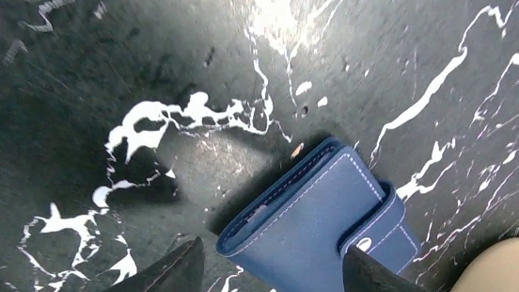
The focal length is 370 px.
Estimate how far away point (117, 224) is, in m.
0.157
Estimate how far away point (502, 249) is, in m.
0.267
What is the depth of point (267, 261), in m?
0.174
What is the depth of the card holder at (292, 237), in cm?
18.6
